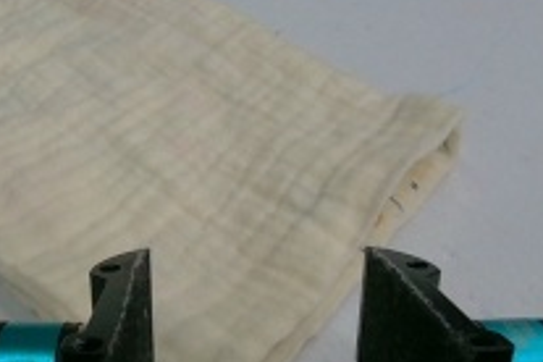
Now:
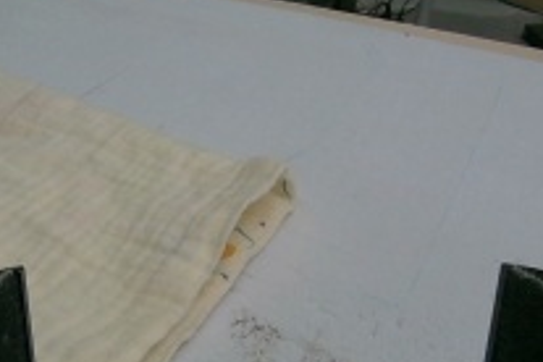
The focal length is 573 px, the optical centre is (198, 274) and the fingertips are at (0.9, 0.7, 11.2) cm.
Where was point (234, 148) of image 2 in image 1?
[372, 69]
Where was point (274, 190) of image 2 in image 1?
[440, 144]
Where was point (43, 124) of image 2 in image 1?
[142, 9]
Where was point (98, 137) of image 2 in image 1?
[211, 37]
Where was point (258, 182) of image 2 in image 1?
[424, 132]
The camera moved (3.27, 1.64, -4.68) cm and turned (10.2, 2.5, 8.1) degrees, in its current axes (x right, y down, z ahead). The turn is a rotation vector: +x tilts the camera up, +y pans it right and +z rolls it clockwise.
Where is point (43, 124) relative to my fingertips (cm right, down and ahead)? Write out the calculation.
Match in image 1: (142, 9)
Lens distortion: small
With the camera's turn undone = (142, 9) rotated by (-10.2, -2.5, -8.1) degrees = (93, 134)
Disparity in x = 93 - 43 = 50 px
Pixels from centre = 93 - 198 = -105 px
Depth = (focal length * move right - pixels from centre * move ahead) / disparity = (573 * 3.27 - (-105) * (-4.68)) / 50 = (1873.71 - 491.4) / 50 = 1382.31 / 50 = 27.6 cm
Right of the camera = (x - centre x) * depth / focal length = (43 - 198) * 27.6 / 573 = -7.5 cm
Down from the camera = (y - centre y) * depth / focal length = (124 - 274) * 27.6 / 573 = -7.2 cm
Offset = (right, down, depth) - fingertips = (-7.5, -7.2, 27.6) - (0.9, 0.7, 11.2) = (-8.4, -7.9, 16.4) cm
Would the fingertips close on that exact spot? no
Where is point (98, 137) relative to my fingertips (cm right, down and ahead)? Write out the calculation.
Match in image 1: (211, 37)
Lens distortion: small
With the camera's turn undone = (211, 37) rotated by (-10.2, -2.5, -8.1) degrees = (161, 151)
Disparity in x = 161 - 98 = 63 px
Pixels from centre = 161 - 198 = -37 px
Depth = (focal length * move right - pixels from centre * move ahead) / disparity = (573 * 3.27 - (-37) * (-4.68)) / 63 = (1873.71 - 173.16) / 63 = 1700.55 / 63 = 27.0 cm
Right of the camera = (x - centre x) * depth / focal length = (98 - 198) * 27.0 / 573 = -4.7 cm
Down from the camera = (y - centre y) * depth / focal length = (137 - 274) * 27.0 / 573 = -6.5 cm
Offset = (right, down, depth) - fingertips = (-4.7, -6.5, 27.0) - (0.9, 0.7, 11.2) = (-5.6, -7.2, 15.8) cm
Would the fingertips close on that exact spot? no
